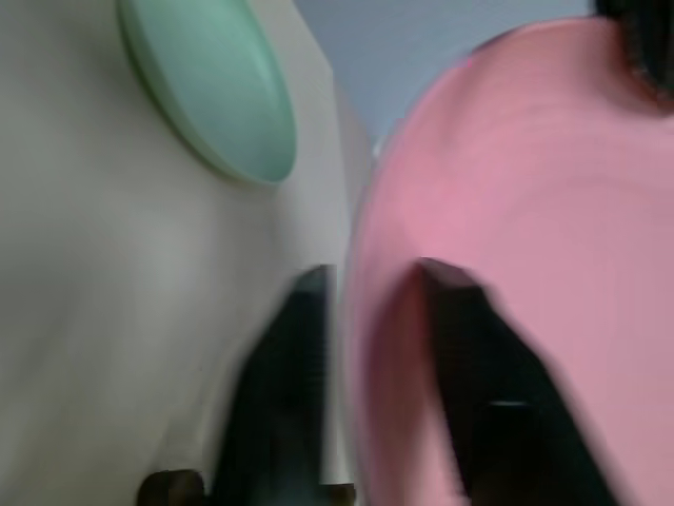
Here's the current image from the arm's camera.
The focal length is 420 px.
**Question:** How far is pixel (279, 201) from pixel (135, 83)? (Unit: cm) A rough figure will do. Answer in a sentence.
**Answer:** The distance separating pixel (279, 201) and pixel (135, 83) is roughly 16 cm.

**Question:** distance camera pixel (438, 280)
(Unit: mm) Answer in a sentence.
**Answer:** Measured from the camera, pixel (438, 280) is 82 mm away.

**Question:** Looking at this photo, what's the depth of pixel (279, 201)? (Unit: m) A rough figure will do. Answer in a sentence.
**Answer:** The camera is separated from pixel (279, 201) by 0.38 m.

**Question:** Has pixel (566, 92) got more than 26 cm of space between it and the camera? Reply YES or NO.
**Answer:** NO

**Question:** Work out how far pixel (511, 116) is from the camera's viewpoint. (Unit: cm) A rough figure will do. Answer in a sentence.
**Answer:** Pixel (511, 116) sits 13 cm from the camera.

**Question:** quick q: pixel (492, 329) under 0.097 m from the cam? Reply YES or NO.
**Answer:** YES

